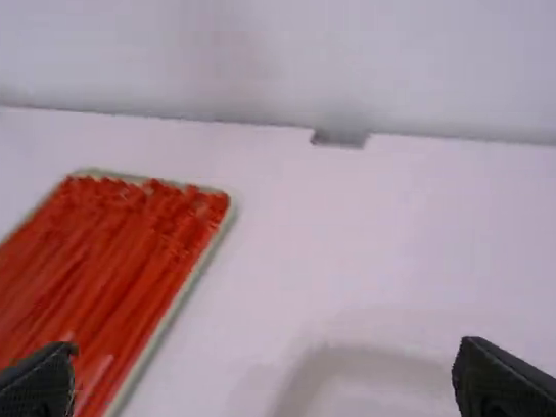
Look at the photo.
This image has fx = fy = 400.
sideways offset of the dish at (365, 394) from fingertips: right: 7.0 cm
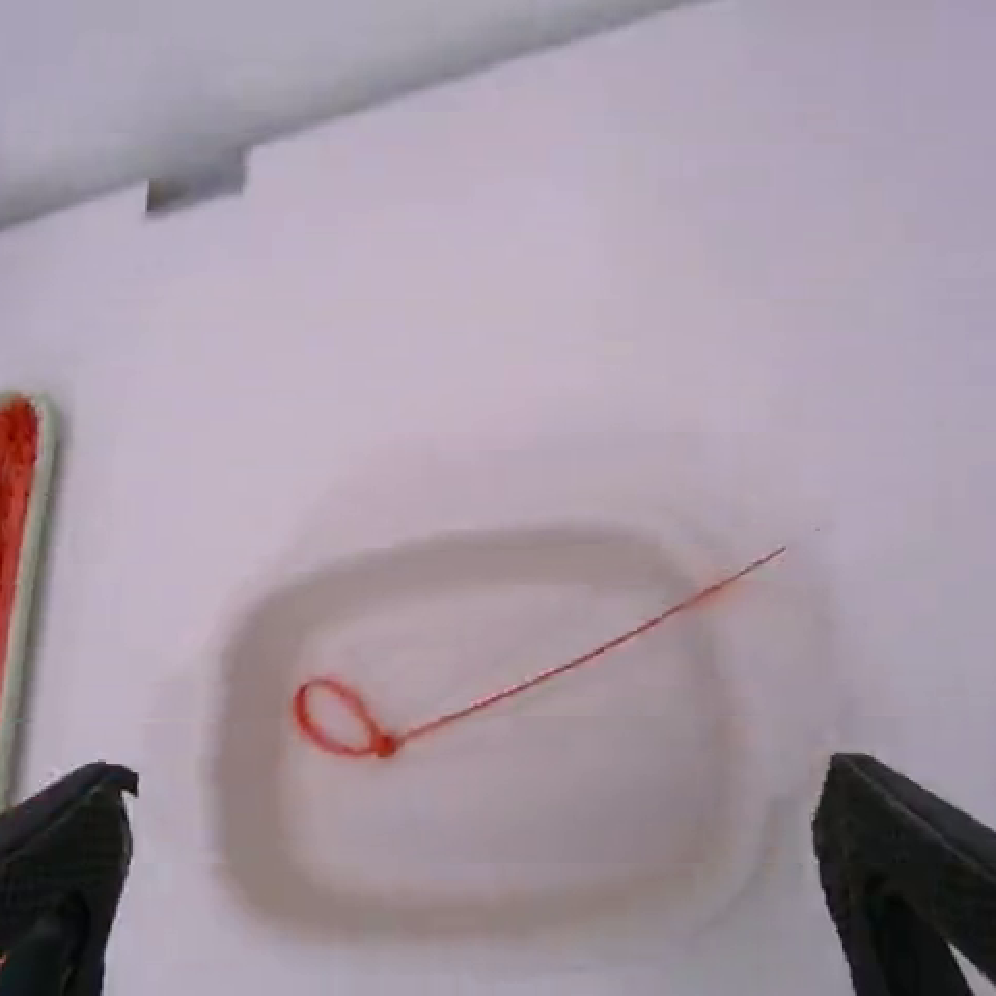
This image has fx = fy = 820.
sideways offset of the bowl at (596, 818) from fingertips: right: 4.1 cm
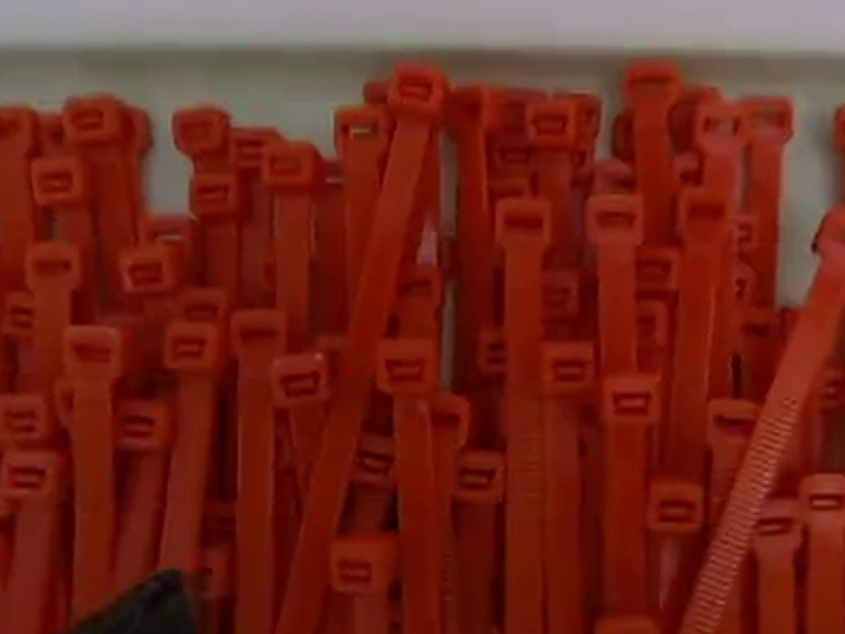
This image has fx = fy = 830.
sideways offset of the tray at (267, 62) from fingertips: left: 5.0 cm
